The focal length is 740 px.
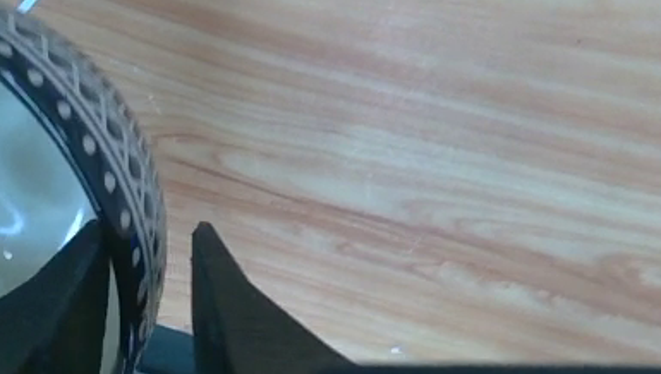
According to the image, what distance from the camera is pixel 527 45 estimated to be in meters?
0.287

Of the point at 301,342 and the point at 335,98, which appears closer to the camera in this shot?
the point at 301,342

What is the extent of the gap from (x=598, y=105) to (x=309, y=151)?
106mm

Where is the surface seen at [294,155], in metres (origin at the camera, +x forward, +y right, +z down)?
(0.290, -0.015, -0.012)

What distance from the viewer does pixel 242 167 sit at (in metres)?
0.290

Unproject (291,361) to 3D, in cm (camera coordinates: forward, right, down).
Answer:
(8.2, -0.5, 1.9)

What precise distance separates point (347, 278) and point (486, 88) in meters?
0.090

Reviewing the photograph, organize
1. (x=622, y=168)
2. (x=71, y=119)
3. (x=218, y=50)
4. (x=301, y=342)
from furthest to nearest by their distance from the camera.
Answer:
(x=622, y=168) → (x=218, y=50) → (x=71, y=119) → (x=301, y=342)

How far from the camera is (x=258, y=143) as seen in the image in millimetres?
288

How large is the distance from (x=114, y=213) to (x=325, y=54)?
0.169 m

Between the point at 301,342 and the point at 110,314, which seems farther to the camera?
the point at 110,314

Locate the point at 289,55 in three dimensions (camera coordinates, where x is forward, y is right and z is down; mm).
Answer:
(282, -16, -50)

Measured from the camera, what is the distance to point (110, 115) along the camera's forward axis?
13.6cm

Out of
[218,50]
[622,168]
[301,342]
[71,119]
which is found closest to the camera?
[301,342]

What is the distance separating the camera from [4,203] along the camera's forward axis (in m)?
0.169

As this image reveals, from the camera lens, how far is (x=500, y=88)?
0.951 ft

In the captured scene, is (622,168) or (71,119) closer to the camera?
(71,119)

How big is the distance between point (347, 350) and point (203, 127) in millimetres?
107

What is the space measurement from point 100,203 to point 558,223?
0.217m

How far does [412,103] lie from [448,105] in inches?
0.52

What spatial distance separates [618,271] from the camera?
0.308 meters

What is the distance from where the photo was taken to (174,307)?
0.302 meters

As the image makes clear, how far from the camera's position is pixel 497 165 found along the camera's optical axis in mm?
296
